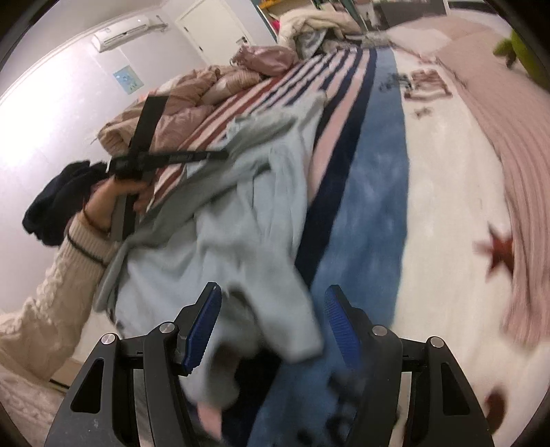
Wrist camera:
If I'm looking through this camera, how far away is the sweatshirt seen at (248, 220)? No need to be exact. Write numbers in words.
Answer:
two hundred thirty millimetres
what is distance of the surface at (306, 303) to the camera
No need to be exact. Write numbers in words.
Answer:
one hundred forty-two millimetres
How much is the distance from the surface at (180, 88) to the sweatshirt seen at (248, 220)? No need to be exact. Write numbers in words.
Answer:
eight hundred fifty-eight millimetres
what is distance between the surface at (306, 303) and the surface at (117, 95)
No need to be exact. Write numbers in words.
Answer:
two thousand nine hundred ninety-one millimetres
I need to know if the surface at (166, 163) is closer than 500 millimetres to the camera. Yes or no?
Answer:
yes
